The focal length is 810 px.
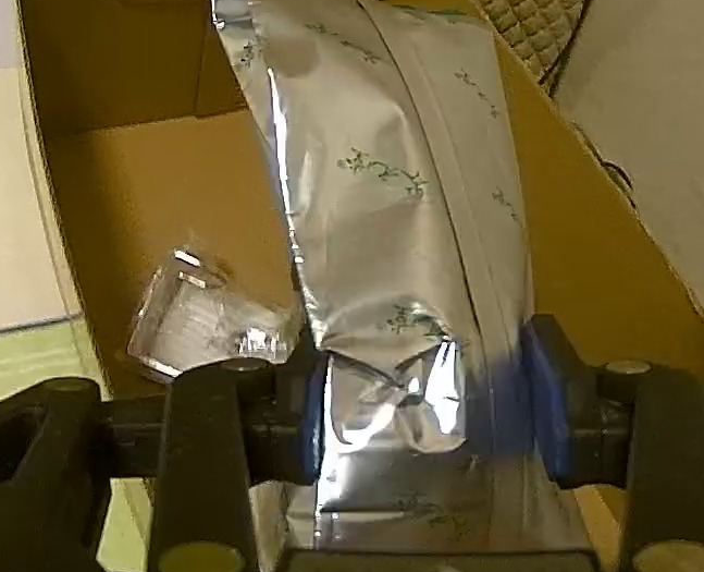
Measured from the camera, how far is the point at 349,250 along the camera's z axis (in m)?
0.129

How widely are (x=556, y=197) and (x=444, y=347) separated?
250mm

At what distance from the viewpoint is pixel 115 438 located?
3.96 inches

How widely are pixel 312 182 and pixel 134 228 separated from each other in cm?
30.3

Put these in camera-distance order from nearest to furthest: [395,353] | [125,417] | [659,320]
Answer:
[125,417] → [395,353] → [659,320]

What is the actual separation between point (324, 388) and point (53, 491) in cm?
5.1

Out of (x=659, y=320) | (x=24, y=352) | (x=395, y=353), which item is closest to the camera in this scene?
(x=395, y=353)

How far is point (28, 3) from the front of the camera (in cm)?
34.5

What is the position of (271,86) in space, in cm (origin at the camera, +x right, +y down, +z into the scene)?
(-1.4, -3.4, 13.6)

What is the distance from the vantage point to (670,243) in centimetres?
92.8

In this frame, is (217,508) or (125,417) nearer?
(217,508)

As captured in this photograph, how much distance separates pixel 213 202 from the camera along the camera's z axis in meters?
0.437

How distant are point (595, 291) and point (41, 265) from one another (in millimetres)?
269

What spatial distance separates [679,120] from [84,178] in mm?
695

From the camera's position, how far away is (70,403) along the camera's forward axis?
0.314ft

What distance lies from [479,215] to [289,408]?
52mm

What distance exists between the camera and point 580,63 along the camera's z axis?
993 mm

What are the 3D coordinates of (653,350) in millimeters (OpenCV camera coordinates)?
(125, 30, 327)

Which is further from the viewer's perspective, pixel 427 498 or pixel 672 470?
pixel 427 498

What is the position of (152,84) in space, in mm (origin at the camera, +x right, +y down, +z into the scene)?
(-110, -106, 426)

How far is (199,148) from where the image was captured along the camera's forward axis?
0.452 meters

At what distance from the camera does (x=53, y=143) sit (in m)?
0.426

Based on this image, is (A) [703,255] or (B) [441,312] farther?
(A) [703,255]
